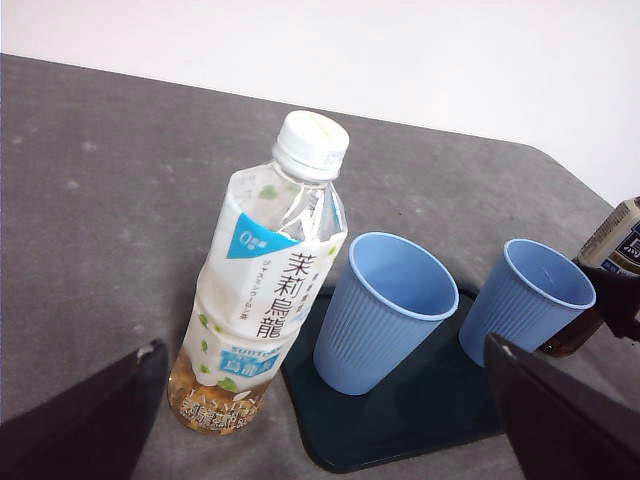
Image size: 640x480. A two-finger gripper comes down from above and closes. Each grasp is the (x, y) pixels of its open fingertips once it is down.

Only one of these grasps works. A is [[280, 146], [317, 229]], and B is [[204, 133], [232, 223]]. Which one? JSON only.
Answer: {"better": "A", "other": "misses"}

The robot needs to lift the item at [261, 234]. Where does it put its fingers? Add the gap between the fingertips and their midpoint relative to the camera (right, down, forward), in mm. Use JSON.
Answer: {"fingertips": [[233, 170], [359, 210]], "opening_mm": 61, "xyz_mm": [-13, -23, 210]}

